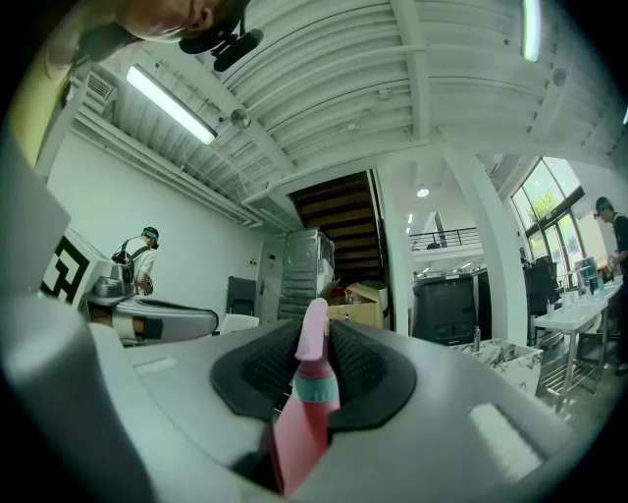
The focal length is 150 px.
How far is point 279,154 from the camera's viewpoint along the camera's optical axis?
1.630 metres

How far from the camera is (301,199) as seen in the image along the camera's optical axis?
2.353m

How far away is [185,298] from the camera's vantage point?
180.7 cm

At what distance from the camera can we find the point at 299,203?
8.087ft

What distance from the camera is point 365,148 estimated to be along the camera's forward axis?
56.90 inches

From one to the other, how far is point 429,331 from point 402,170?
490.7 cm

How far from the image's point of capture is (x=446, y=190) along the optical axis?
4.345 meters

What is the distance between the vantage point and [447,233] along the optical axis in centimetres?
496.8

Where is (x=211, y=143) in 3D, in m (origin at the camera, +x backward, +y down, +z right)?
(-1.474, -1.384, -1.385)

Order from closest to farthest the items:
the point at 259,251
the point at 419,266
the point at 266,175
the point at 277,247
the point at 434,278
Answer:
the point at 434,278 < the point at 266,175 < the point at 259,251 < the point at 277,247 < the point at 419,266

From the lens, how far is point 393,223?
52.43 inches

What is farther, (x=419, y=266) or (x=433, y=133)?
(x=419, y=266)

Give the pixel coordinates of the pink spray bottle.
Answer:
(302, 418)

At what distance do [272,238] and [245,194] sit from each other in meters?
1.435

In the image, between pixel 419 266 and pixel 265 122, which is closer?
pixel 265 122

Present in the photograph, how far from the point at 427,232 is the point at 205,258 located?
7672mm

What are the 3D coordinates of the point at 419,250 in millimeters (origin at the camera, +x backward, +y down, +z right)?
(-5269, 58, 4152)

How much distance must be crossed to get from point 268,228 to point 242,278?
131.3 cm
